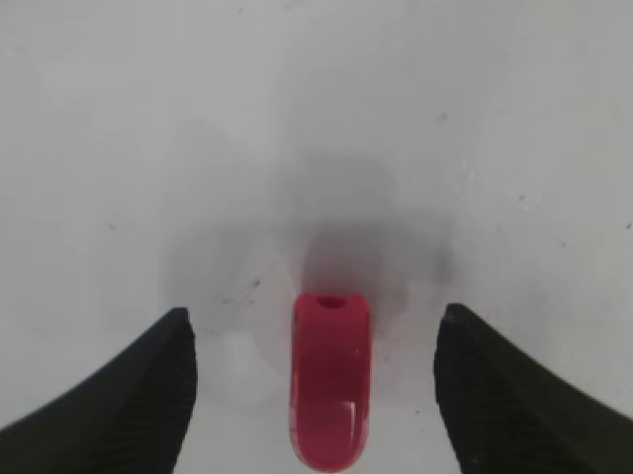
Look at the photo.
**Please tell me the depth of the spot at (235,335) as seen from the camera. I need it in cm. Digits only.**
14.9

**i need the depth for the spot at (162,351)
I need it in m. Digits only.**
0.096

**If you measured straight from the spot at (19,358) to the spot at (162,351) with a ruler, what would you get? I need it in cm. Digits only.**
8.6

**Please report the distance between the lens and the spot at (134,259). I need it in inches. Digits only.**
5.6

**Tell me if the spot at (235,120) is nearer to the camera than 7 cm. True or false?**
False

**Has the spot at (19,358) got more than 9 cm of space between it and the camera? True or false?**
True

